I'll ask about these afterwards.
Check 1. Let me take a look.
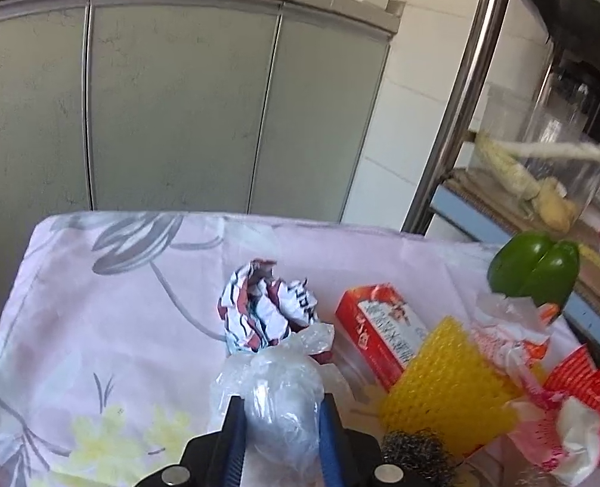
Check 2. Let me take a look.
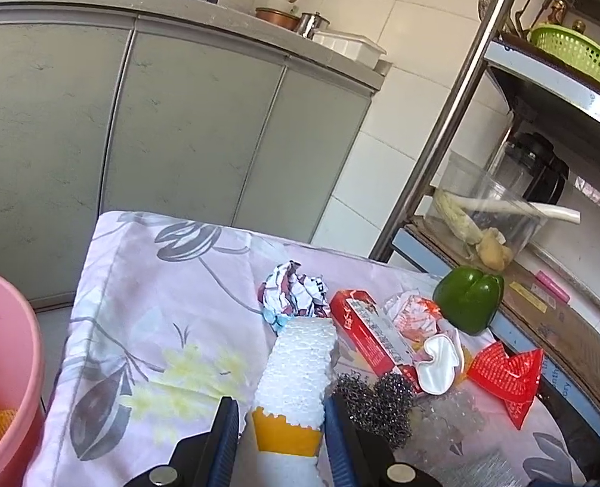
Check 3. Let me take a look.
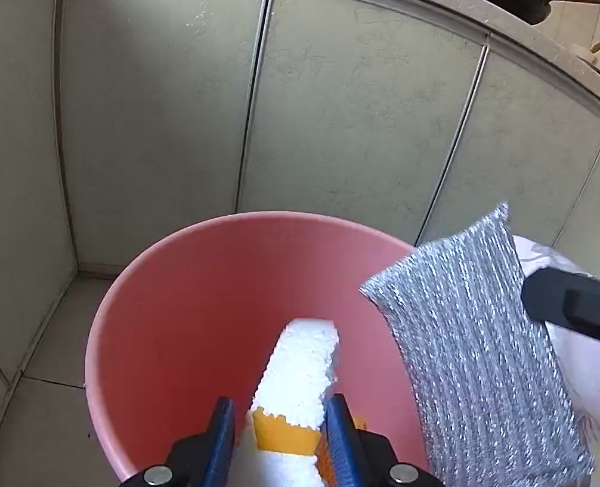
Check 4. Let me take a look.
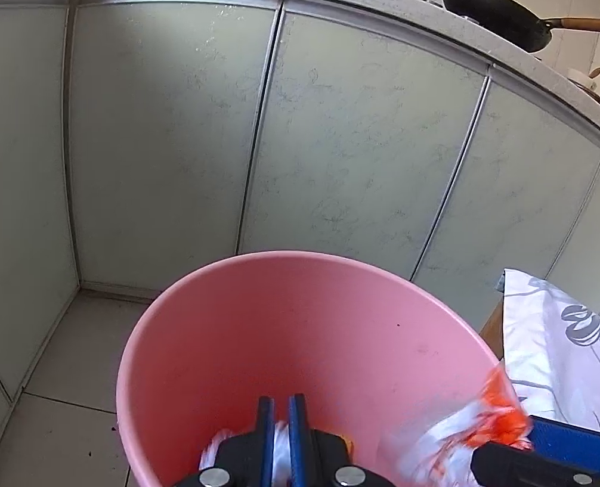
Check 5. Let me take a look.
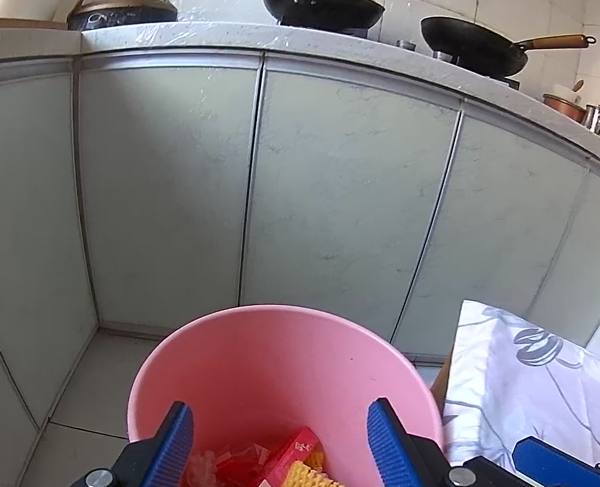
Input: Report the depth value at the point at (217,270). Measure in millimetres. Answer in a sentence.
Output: The z-distance from the camera to the point at (217,270) is 808 mm.
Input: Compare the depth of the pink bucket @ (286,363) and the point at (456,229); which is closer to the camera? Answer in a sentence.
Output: Of the pink bucket @ (286,363) and the point at (456,229), nearest the camera position is the pink bucket @ (286,363).
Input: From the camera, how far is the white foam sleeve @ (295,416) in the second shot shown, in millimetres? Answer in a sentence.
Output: Measured from the camera, the white foam sleeve @ (295,416) in the second shot shown is 114 mm away.
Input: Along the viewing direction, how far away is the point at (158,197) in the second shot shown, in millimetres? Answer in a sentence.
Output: The estimated depth of the point at (158,197) in the second shot shown from the camera is 838 mm.
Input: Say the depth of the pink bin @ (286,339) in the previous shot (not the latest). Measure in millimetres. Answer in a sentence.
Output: The distance between the lens and the pink bin @ (286,339) in the previous shot (not the latest) is 281 mm.
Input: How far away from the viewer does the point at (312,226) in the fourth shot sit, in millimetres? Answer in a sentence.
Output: The distance from the camera to the point at (312,226) in the fourth shot comes out to 748 mm.
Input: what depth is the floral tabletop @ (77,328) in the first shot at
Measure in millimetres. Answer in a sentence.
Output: Looking through the camera, the floral tabletop @ (77,328) in the first shot is about 197 mm away.
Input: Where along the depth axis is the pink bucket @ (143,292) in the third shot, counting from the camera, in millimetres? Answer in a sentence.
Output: The camera sees the pink bucket @ (143,292) in the third shot at a depth of 180 mm.
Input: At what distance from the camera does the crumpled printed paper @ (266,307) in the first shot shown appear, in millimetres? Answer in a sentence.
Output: The distance between the lens and the crumpled printed paper @ (266,307) in the first shot shown is 186 mm.
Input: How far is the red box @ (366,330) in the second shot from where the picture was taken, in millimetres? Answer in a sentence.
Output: Seen from the camera, the red box @ (366,330) in the second shot lies at a depth of 337 mm.
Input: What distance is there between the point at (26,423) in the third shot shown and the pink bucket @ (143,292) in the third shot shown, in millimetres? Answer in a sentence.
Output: The real-world distance between the point at (26,423) in the third shot shown and the pink bucket @ (143,292) in the third shot shown is approximately 569 mm.
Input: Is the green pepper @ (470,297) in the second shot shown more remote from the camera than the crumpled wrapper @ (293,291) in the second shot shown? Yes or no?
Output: Yes.
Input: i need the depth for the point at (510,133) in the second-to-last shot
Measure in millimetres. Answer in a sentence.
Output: From the lens, the point at (510,133) in the second-to-last shot is about 647 mm away.
